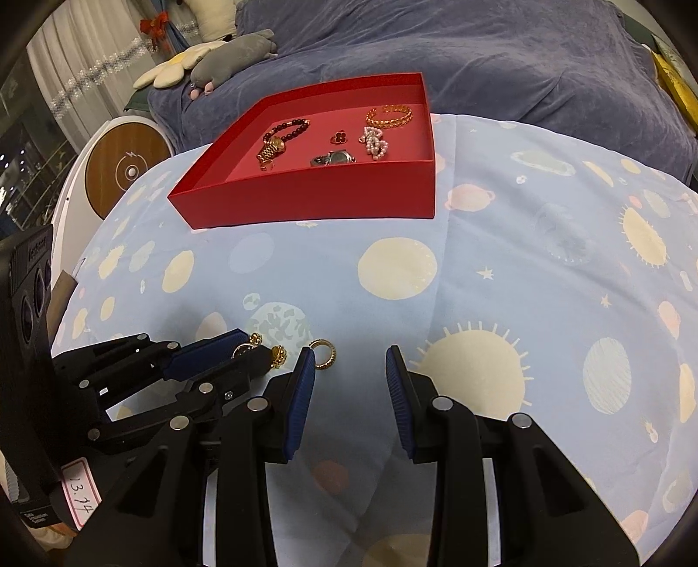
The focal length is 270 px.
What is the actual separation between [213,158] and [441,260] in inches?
10.68

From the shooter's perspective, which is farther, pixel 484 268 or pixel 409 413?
pixel 484 268

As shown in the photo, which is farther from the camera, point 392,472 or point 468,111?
point 468,111

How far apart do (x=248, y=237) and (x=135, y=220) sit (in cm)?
28.0

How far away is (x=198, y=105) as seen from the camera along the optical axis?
2.606 ft

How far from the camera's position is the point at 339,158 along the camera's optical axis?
22.8 cm

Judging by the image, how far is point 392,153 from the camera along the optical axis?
0.786 ft

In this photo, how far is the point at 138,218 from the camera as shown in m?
0.318

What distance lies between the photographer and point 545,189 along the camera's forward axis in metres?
0.171

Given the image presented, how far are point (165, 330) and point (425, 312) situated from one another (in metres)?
0.200

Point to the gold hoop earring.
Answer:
[324, 354]

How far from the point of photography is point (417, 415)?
7.5 centimetres

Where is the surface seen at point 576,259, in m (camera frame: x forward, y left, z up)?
(0.137, -0.158, 0.016)

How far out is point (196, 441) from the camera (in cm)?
6.2

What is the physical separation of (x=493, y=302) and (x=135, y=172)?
1.244 m

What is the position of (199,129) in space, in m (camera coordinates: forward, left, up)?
(0.847, 0.620, 0.633)

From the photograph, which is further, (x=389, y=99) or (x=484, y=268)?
(x=389, y=99)

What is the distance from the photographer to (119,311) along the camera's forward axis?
0.214 metres
